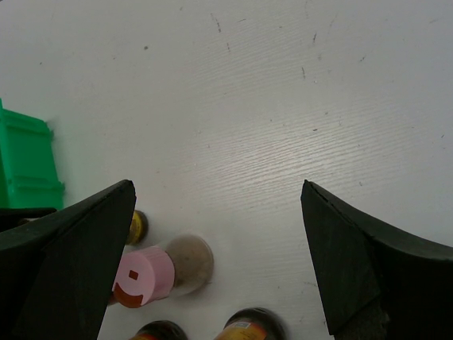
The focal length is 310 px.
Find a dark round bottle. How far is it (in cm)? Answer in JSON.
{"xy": [250, 323], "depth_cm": 28.7}
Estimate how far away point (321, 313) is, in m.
0.308
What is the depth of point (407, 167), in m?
0.303
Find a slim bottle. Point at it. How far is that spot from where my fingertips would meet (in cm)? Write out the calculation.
Where the fingertips would meet: at (217, 188), depth ≈ 14.9 cm
Slim bottle: at (175, 268), depth ≈ 29.0 cm
Ahead = object depth - fingertip depth = 29.0 - 14.9 = 14.1 cm
Right of the fingertips ≈ -4.6 cm
Down from the fingertips ≈ 9.0 cm
Total distance = √(ahead² + right² + down²) = √(14.1² + (-4.6)² + 9.0²) = 17.3 cm
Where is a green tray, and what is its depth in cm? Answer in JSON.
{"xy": [16, 167], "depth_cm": 39.3}
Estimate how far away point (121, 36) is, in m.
0.462
